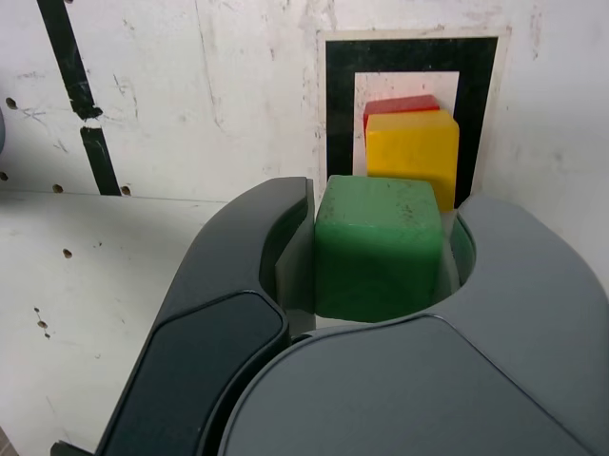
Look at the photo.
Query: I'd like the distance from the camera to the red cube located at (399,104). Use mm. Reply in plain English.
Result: Estimated at 207 mm.
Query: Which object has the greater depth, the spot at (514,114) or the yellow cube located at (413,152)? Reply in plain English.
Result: The more distant is the spot at (514,114).
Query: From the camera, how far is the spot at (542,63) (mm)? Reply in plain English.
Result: It's roughly 204 mm from the lens.
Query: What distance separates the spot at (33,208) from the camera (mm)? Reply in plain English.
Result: Somewhere near 326 mm.
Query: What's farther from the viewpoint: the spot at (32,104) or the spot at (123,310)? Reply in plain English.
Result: I'd go with the spot at (123,310).
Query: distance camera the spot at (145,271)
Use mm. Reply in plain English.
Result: About 335 mm.
